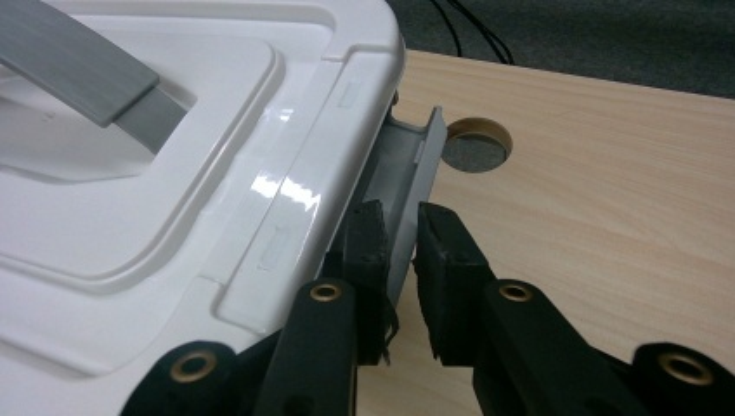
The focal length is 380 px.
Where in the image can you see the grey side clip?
[413,169]

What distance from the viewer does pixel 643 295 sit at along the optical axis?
0.190 metres

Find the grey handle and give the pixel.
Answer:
(77, 65)

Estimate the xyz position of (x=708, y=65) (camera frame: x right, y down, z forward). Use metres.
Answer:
(0.947, -0.396, 1.041)

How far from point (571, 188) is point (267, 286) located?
209 mm

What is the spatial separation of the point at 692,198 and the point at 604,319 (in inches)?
3.68

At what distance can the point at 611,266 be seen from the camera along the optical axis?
20.1cm

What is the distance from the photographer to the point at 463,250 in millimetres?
77

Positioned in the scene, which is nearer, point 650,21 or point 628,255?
point 628,255

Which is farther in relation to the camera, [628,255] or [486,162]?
[486,162]

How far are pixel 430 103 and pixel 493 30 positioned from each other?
1.194 m

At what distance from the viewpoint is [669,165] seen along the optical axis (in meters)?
0.226

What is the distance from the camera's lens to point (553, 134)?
0.253 meters

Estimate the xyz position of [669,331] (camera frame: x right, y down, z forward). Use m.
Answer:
(0.146, 0.060, 0.180)

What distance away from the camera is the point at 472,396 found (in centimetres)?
18.2

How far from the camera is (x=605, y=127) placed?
0.816 ft

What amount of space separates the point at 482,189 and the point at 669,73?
3.879ft

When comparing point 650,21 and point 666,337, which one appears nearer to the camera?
point 666,337

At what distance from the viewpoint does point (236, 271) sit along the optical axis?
88 millimetres
